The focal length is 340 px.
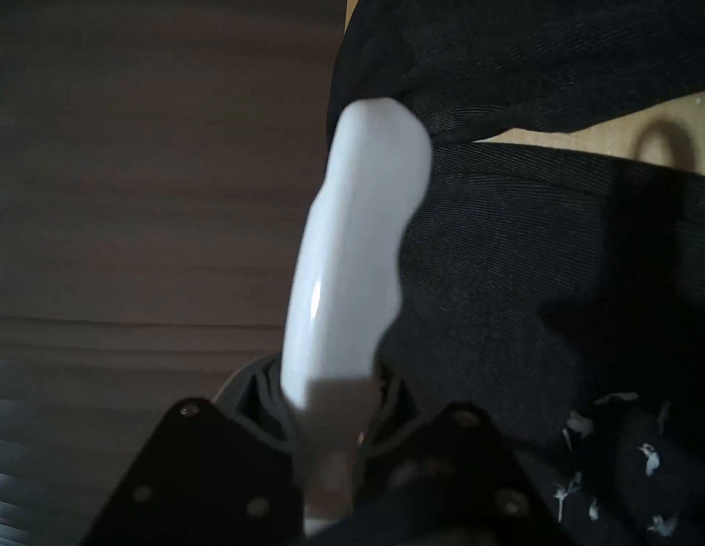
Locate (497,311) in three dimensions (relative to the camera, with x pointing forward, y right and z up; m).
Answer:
(0.171, 0.072, -0.020)

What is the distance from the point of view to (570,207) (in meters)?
0.128

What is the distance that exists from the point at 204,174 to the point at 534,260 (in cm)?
105.5

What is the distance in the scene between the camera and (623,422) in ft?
0.347

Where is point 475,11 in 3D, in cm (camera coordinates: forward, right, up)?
(16.5, 7.0, 14.3)

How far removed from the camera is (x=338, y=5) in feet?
3.058

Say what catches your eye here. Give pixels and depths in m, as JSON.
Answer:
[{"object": "handle", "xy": [351, 245], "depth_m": 0.082}]

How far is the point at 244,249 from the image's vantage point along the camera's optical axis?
1103mm

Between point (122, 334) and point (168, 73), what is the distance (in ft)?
2.757

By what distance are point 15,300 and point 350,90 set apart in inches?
50.44

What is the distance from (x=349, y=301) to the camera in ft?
0.274

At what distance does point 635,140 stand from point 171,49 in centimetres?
114.1

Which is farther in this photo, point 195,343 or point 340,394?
point 195,343

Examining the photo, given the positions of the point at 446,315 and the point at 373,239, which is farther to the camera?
the point at 446,315

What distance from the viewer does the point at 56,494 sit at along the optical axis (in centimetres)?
111.8

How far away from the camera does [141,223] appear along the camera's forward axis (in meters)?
0.987

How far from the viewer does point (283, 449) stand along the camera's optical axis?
0.071 m
